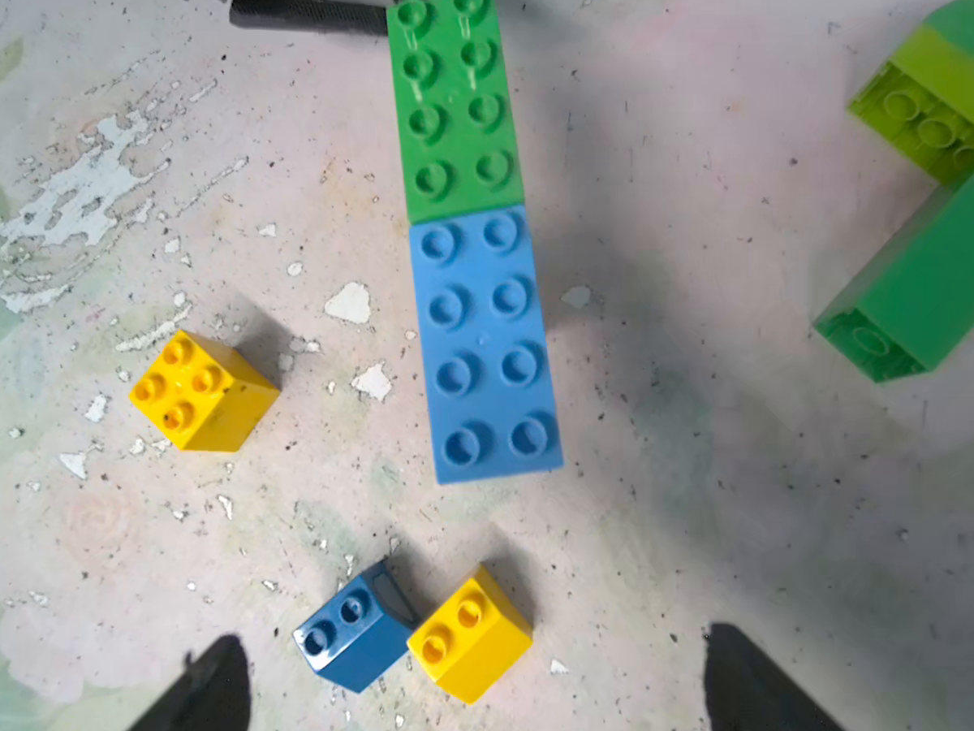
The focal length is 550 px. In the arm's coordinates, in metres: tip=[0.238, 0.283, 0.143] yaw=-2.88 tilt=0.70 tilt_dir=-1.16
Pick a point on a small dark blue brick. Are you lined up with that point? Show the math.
Small dark blue brick: pixel (350, 637)
Where the gripper would land if it went straight down: (508, 553)
Error right in the picture: about -0.055 m
Error up in the picture: about -0.024 m
Picture right, in the arm's axes = (cos(yaw), sin(yaw)) = (cos(-2.88), sin(-2.88)) = (-0.966, -0.259)
Picture up, in the arm's axes = (-sin(yaw), cos(yaw)) = (0.259, -0.966)
Move = error right * picture right + error up * picture up = -0.055 * (-0.966, -0.259) + (-0.024) * (0.259, -0.966) = (0.047, 0.037) m
Target = tip + move = (0.238, 0.283) + (0.047, 0.037) = (0.285, 0.320) m
Distance to move = sqrt(0.047^2 + 0.037^2) = 0.060 m
Lined up (within 0.02 m)? 0.060 >= 0.02, so no
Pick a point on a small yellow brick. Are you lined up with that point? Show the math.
Small yellow brick: pixel (467, 637)
Where the gripper would land if it went straight down: (508, 553)
Error right in the picture: about -0.012 m
Error up in the picture: about -0.023 m
Picture right, in the arm's axes = (cos(yaw), sin(yaw)) = (cos(-2.88), sin(-2.88)) = (-0.966, -0.259)
Picture up, in the arm's axes = (-sin(yaw), cos(yaw)) = (0.259, -0.966)
Move = error right * picture right + error up * picture up = -0.012 * (-0.966, -0.259) + (-0.023) * (0.259, -0.966) = (0.006, 0.025) m
Target = tip + move = (0.238, 0.283) + (0.006, 0.025) = (0.244, 0.308) m
Distance to move = sqrt(0.006^2 + 0.025^2) = 0.026 m
Lined up (within 0.02 m)? 0.026 >= 0.02, so no
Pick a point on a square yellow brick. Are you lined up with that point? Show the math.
Square yellow brick: pixel (201, 391)
Where the gripper would land if it went straight down: (508, 553)
Error right in the picture: about -0.113 m
Error up in the picture: about 0.057 m
Picture right, in the arm's axes = (cos(yaw), sin(yaw)) = (cos(-2.88), sin(-2.88)) = (-0.966, -0.259)
Picture up, in the arm's axes = (-sin(yaw), cos(yaw)) = (0.259, -0.966)
Move = error right * picture right + error up * picture up = -0.113 * (-0.966, -0.259) + 0.057 * (0.259, -0.966) = (0.124, -0.026) m
Target = tip + move = (0.238, 0.283) + (0.124, -0.026) = (0.362, 0.257) m
Distance to move = sqrt(0.124^2 + (-0.026)^2) = 0.127 m
Lined up (within 0.02 m)? 0.127 >= 0.02, so no
